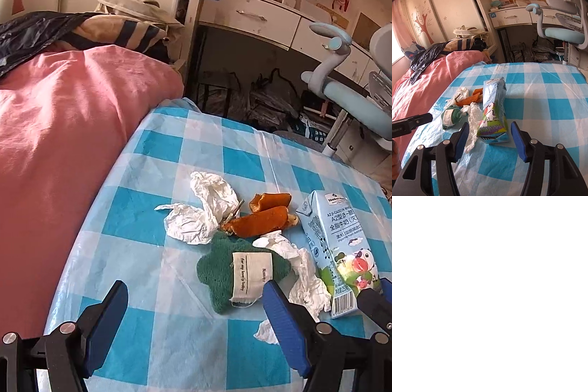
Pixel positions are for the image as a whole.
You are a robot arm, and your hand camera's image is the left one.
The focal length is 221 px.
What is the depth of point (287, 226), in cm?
20.9
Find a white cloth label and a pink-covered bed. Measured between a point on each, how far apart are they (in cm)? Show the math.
White cloth label: pixel (240, 275), depth ≈ 15.2 cm
Pink-covered bed: pixel (17, 191), depth ≈ 14.2 cm
Difference in the image plane ≈ 19.6 cm
Depth difference = 15.2 - 14.2 = 1.0 cm
Distance = sqrt(difference in the image plane^2 + depth difference^2) = sqrt(19.6^2 + 1.0^2) = 19.6 cm
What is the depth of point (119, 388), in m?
0.110
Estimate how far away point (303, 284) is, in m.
0.171
